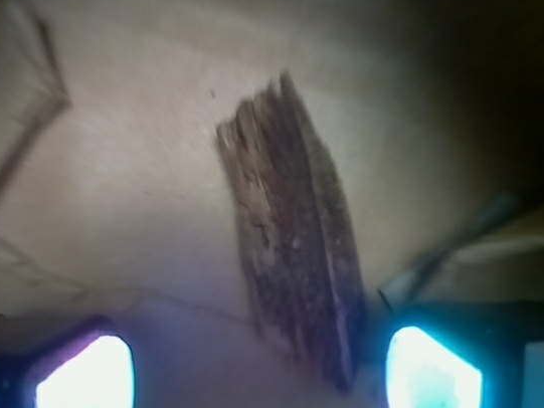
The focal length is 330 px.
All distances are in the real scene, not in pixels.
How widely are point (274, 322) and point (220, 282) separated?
1.6 cm

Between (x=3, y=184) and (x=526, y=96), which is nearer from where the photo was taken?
(x=3, y=184)

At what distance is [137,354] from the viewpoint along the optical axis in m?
0.072

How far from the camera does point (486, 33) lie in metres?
0.083

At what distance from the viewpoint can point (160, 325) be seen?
74mm

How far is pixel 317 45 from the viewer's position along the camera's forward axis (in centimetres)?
8.5

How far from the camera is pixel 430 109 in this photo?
91 mm

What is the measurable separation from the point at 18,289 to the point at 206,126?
0.057m

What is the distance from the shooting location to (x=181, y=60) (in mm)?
79

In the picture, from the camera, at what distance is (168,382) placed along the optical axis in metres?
0.073

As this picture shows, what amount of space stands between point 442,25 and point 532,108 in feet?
0.112

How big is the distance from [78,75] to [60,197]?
0.094 feet

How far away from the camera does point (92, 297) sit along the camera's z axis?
7.0 centimetres

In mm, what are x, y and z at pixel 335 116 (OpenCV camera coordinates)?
(16, -22, 86)

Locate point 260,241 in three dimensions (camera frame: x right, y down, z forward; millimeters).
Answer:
(-2, 9, 76)

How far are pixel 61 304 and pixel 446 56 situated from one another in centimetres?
11.2

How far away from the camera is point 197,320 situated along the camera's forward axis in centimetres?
7.6

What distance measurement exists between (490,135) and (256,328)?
0.081 meters

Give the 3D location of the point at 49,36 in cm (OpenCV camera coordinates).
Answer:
(-5.2, -4.0, 7.2)

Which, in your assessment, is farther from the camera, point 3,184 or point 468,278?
point 468,278
